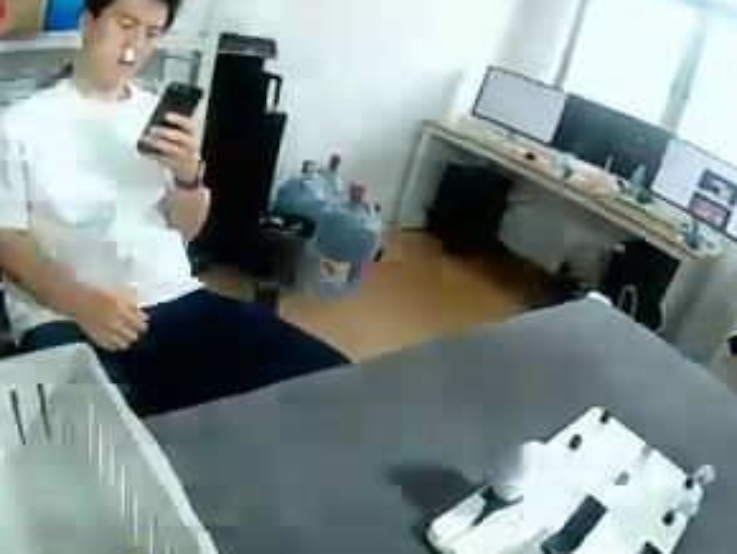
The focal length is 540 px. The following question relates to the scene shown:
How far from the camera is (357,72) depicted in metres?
2.614

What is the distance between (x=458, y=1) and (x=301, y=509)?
304.9 cm

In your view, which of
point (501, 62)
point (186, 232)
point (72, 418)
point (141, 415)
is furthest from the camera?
point (501, 62)

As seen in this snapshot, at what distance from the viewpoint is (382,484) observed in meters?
0.377

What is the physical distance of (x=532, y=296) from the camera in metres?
2.884

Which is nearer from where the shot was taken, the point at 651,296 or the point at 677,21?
the point at 651,296

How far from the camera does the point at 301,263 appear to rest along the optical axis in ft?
7.384

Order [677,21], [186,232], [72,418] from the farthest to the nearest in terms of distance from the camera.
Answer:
[677,21] > [186,232] > [72,418]

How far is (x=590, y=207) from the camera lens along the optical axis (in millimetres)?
2287

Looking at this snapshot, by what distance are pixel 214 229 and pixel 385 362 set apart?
5.976 ft

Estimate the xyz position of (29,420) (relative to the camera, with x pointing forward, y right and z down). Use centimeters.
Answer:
(30.4, -23.3, 8.9)

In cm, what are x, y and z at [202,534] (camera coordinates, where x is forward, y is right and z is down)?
(21.2, -7.5, 11.4)

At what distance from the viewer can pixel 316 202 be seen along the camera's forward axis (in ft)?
7.531

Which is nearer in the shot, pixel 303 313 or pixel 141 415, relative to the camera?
pixel 141 415

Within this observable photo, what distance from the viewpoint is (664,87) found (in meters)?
2.686

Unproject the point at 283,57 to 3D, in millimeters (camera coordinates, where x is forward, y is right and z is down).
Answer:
(2334, -378, -1040)

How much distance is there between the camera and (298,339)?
96.0cm

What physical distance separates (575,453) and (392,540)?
223 mm

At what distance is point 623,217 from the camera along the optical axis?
2154 millimetres

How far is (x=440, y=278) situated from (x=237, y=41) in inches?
60.16

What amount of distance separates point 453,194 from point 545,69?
1.032 metres

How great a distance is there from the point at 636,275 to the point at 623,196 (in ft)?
1.281

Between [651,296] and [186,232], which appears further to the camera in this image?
[651,296]
